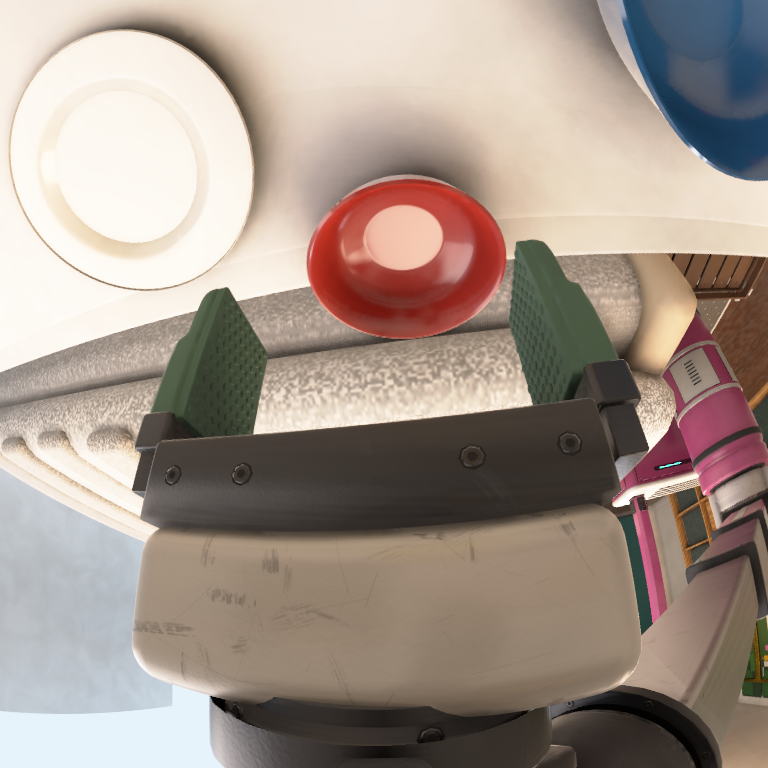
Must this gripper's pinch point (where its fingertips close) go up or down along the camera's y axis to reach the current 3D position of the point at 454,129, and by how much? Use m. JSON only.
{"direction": "up", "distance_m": 0.085}

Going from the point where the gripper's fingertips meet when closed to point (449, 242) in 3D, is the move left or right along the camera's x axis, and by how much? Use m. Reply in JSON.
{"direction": "right", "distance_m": 0.037}

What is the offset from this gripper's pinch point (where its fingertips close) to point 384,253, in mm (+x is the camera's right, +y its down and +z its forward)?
(3, -40, 62)

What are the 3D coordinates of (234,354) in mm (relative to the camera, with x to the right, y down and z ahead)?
(-50, -10, 121)

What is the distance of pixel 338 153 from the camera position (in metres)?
0.15

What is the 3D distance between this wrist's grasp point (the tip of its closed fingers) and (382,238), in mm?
71

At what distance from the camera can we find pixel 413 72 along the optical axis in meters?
0.12

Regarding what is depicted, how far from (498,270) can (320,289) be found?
0.09 m

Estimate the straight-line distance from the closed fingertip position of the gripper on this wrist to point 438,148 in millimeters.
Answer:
86

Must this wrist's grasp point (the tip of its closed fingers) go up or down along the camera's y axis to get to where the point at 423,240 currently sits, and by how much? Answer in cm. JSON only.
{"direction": "up", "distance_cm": 4.5}

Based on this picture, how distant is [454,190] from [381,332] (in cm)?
8.8

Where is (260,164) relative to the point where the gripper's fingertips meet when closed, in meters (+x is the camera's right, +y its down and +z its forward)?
(-0.055, -0.075, 0.023)

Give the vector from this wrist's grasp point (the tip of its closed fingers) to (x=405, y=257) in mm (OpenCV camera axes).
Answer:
(14, -38, 64)

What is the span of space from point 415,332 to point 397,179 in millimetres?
88

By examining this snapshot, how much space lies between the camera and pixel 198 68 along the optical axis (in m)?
0.10

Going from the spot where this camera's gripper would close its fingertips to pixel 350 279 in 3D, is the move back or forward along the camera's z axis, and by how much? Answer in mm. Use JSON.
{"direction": "forward", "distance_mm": 67}

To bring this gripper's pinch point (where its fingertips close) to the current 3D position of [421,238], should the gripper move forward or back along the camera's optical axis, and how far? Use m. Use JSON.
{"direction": "forward", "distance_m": 0.054}

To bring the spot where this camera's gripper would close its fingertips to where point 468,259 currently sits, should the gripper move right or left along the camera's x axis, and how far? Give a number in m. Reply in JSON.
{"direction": "right", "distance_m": 0.047}

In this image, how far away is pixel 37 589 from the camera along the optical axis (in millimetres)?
2316

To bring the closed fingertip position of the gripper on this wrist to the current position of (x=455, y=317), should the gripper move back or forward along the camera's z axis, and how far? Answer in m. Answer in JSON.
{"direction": "forward", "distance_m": 0.068}
